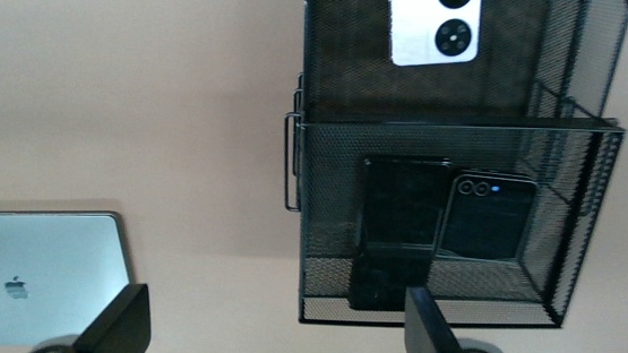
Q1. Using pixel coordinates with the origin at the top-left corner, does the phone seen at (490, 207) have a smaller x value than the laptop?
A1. no

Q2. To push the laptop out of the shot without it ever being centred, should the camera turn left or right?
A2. right

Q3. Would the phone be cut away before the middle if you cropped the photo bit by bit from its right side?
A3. yes

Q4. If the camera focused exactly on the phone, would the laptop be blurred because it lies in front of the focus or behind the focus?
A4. behind the focus

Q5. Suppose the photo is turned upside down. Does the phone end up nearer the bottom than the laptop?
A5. yes

